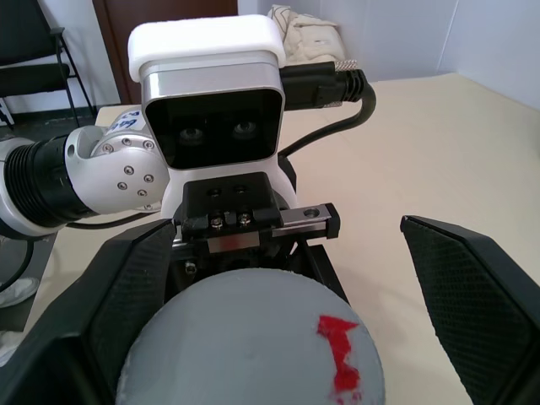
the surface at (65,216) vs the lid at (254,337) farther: The surface at (65,216).
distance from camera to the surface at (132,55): 94 millimeters.
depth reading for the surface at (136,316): 72 millimeters.
